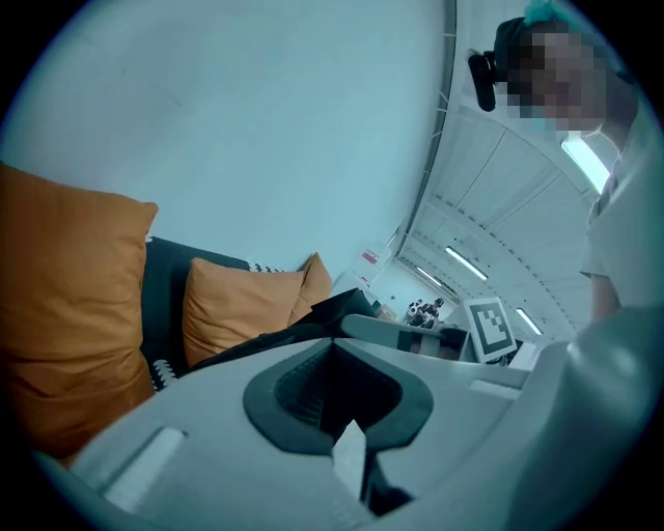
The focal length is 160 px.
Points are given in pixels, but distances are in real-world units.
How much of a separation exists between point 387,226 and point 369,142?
154.4cm

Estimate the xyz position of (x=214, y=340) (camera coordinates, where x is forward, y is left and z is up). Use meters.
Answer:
(0.348, 0.321, -0.212)

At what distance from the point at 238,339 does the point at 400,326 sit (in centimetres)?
47.9

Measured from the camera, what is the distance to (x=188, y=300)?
0.29m

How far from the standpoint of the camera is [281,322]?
628mm

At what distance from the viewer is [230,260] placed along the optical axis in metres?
0.52

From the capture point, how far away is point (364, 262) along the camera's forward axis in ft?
5.69

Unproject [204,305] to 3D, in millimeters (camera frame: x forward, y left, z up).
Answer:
(314, 305, -100)

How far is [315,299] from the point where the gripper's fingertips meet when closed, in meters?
0.88

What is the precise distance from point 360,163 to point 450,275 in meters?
5.85

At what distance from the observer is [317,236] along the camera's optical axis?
935mm

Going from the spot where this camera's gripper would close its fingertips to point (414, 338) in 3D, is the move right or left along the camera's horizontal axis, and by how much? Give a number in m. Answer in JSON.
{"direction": "right", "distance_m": 0.076}

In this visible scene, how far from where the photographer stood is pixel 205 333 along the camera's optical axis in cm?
32.9

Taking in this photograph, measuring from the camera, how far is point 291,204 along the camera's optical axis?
61.7 cm

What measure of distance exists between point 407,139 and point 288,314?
155.6 cm

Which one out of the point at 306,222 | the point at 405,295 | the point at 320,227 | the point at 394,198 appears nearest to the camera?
the point at 306,222

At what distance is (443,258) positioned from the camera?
4.05 meters

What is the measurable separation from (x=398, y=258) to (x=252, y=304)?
21.090 feet

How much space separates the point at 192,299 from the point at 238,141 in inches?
16.48

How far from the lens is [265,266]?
2.327 ft

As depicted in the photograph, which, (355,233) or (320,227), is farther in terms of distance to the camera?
(355,233)

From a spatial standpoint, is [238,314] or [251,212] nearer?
[238,314]

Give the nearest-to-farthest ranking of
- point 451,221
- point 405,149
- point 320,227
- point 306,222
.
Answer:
point 306,222
point 320,227
point 405,149
point 451,221

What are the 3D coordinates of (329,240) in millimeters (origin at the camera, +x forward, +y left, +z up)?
(1078, 8, 169)

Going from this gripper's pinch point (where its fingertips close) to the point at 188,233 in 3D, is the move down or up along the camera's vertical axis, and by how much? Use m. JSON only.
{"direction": "up", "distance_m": 0.140}

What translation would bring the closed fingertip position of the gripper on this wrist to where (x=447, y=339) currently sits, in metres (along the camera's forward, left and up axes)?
(0.019, -0.112, -0.024)

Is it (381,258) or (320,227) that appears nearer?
(320,227)
